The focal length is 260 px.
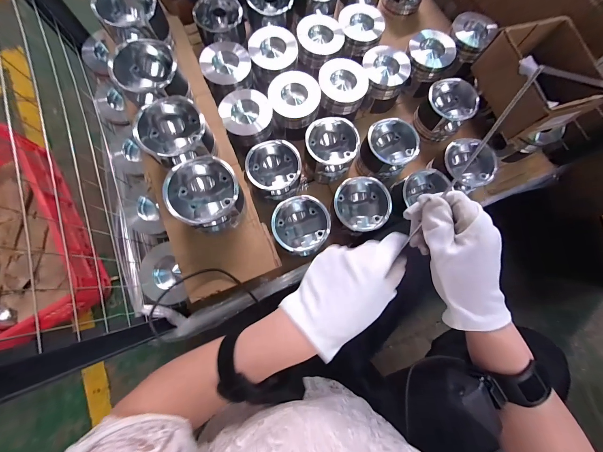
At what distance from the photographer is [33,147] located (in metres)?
0.825

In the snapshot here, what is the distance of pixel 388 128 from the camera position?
56.3 centimetres

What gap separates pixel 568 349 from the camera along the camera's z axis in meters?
0.838

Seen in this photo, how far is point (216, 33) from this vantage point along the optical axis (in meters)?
0.602

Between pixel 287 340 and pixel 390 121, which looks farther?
pixel 390 121

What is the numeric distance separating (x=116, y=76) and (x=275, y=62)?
32.6 cm

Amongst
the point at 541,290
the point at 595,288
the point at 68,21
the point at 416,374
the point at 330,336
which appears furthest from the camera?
the point at 541,290

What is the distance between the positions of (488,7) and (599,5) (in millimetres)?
266

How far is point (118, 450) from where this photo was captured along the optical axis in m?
0.189

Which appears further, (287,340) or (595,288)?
(595,288)

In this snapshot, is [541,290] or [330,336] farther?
[541,290]

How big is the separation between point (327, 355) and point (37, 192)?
0.955 m

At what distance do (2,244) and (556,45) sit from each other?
157.2 centimetres

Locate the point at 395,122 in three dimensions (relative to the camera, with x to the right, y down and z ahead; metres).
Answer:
(0.206, -0.227, 0.558)

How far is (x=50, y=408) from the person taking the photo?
763mm

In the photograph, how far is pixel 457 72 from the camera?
0.685 m

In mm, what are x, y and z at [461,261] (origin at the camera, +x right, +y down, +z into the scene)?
(138, 31, 220)

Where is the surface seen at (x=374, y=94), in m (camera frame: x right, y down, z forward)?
(0.181, -0.328, 0.636)

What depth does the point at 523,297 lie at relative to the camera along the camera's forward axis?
914 millimetres

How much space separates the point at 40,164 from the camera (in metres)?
0.815

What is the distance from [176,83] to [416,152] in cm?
49.2

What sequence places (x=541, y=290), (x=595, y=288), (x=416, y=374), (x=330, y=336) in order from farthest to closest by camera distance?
1. (x=541, y=290)
2. (x=595, y=288)
3. (x=416, y=374)
4. (x=330, y=336)

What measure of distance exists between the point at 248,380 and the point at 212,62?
2.081ft
